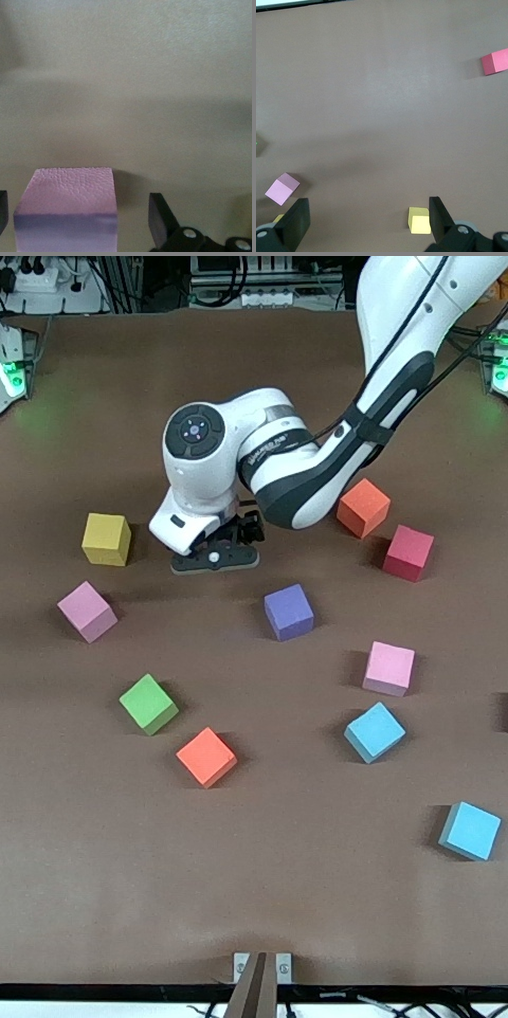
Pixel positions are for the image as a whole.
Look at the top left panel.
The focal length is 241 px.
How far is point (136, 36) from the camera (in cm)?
16.7
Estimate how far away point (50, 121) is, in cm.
18.2
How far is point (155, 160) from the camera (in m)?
0.188
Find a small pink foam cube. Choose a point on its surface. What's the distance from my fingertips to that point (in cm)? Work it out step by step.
Where the fingertips would meet: at (78, 204), depth ~ 16.4 cm
Small pink foam cube: at (67, 210), depth ~ 13.0 cm
Forward = object depth - fingertip depth = 13.0 - 16.4 = -3.4 cm
Right of the fingertips ~ -0.4 cm
Down from the fingertips ~ -1.0 cm
Distance = sqrt(forward**2 + right**2 + down**2) = sqrt((-3.4)**2 + (-0.4)**2 + (-1.0)**2) = 3.6 cm
